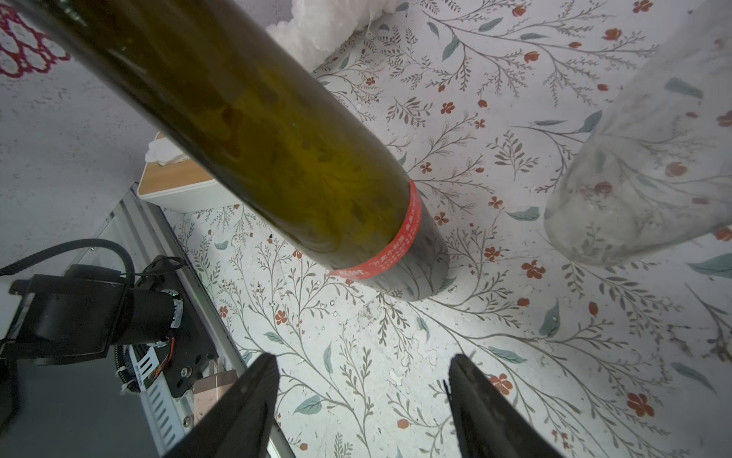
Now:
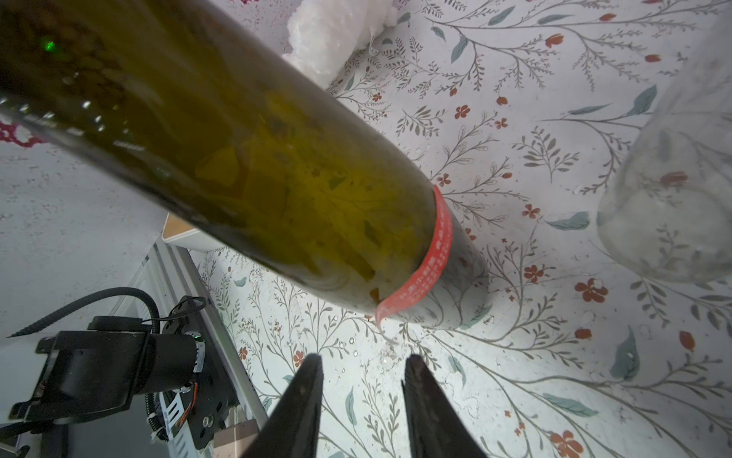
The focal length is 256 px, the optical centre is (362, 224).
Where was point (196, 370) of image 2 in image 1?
[173, 326]
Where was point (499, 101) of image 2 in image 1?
[480, 103]
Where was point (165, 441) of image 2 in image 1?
[136, 392]
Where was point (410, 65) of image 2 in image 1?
[404, 55]
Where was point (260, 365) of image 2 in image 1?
[240, 322]
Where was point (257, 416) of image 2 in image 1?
[236, 367]
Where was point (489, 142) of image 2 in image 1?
[468, 139]
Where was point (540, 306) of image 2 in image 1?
[493, 279]
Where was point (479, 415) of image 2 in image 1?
[437, 363]
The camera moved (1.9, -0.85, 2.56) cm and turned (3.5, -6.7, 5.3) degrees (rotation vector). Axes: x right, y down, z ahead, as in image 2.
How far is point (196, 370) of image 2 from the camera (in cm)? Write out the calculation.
Match in image 1: (173, 326)
Lens distortion: small, but non-square pixels can throw off triangulation
Depth: about 33.6 cm
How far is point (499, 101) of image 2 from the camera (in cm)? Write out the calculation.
Match in image 1: (480, 103)
Lens distortion: small, but non-square pixels can throw off triangulation
Depth: about 27.1 cm
